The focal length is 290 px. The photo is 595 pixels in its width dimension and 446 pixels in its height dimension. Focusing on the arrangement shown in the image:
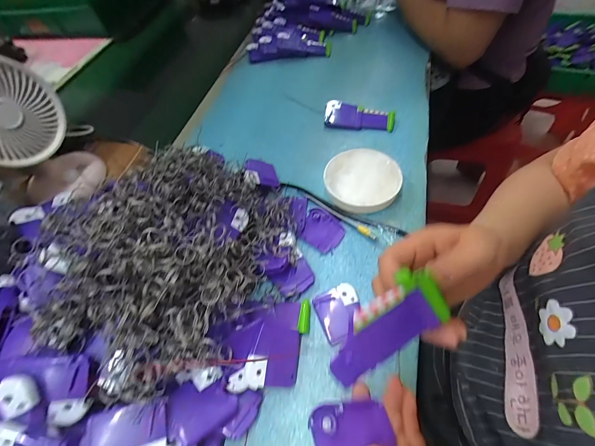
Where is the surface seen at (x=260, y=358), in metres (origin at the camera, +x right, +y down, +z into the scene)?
(-0.037, 0.136, 0.290)

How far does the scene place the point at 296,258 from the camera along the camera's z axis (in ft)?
1.205

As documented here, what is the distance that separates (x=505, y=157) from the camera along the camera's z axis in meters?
0.865

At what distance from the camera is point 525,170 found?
364 millimetres

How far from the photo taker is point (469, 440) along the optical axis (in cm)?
31.8

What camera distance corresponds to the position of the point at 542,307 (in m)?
0.240

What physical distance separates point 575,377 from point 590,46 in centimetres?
120.5

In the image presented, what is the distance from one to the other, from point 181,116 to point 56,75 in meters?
0.367

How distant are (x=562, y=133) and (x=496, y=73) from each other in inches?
40.48

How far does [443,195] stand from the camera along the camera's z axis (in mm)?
1306

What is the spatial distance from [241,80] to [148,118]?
0.554m

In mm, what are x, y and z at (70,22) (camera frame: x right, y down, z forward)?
(-654, -580, 832)

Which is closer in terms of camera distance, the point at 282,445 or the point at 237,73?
the point at 282,445

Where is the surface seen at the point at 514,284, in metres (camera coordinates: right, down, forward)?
(0.217, 0.061, 0.287)

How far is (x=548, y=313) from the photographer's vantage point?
23.4 centimetres

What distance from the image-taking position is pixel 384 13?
0.704 m

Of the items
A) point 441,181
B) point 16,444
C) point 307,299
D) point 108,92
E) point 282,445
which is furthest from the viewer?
point 441,181

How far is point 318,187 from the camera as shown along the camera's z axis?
440 millimetres

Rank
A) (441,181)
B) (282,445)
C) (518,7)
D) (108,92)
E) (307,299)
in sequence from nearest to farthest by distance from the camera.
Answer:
(282,445)
(307,299)
(518,7)
(108,92)
(441,181)

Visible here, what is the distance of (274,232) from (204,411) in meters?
0.199

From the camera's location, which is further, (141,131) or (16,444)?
(141,131)

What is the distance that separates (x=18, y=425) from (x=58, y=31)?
1114 mm

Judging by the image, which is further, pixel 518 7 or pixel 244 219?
pixel 518 7
